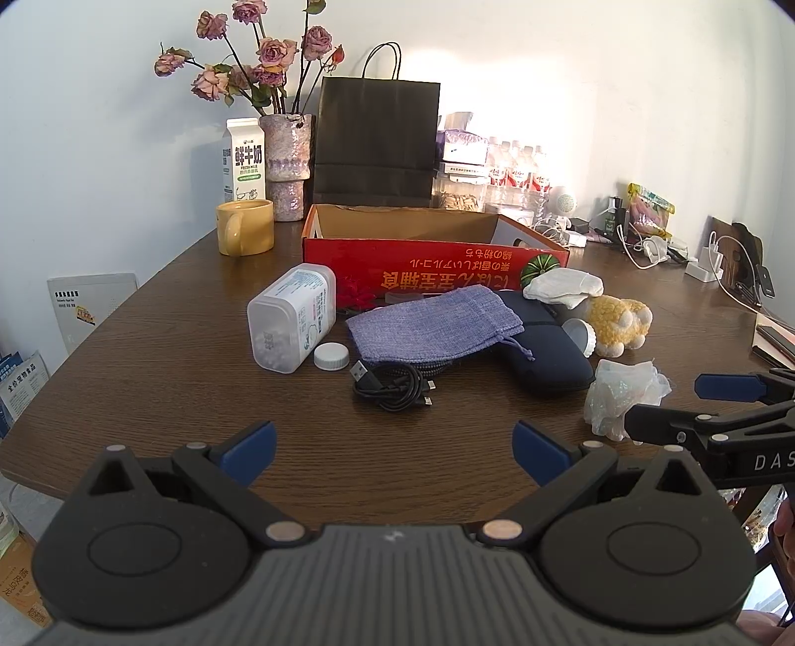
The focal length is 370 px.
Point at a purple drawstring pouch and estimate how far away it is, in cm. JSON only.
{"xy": [462, 321], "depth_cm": 32.3}
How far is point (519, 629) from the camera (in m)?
0.035
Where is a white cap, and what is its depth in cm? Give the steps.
Position in the image: (329, 355)
Opposite edges: (313, 356), (349, 356)
Span in the image = 349 - 313 = 36 px
Physical span ~ 2.9 cm
Distance from the camera = focal length * physical span / span in the image = 370 * 2.9 / 36 = 29.8 cm
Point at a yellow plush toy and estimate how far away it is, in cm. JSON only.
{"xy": [619, 321], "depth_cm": 31.2}
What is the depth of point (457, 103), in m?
0.762
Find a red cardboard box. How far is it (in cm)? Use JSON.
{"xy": [376, 250], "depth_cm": 38.8}
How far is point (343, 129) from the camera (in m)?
0.685
